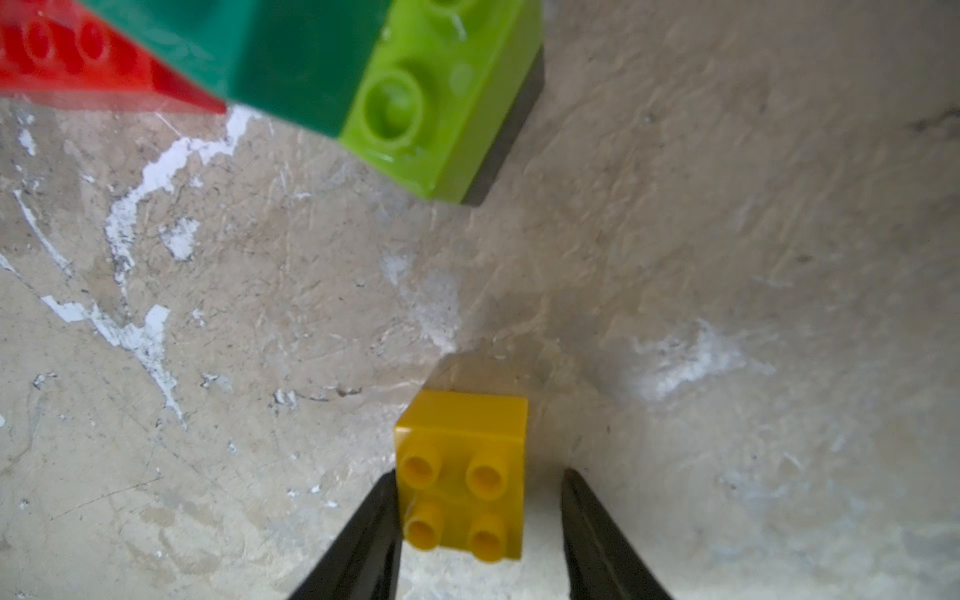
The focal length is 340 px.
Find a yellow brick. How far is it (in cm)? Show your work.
Position in the image: (458, 434)
Opposite edges: (397, 473), (523, 478)
Size in the image = sqrt((523 - 397)^2 + (478 - 473)^2) = 126 px
Real size ≈ 3.1 cm
Depth = focal length * real size / size in the image = 340 * 3.1 / 126 = 8.4 cm
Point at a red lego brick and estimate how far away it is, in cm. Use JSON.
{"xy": [78, 73], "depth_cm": 8.3}
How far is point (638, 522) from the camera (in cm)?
9.5
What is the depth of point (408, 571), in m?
0.116
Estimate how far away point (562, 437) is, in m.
0.095
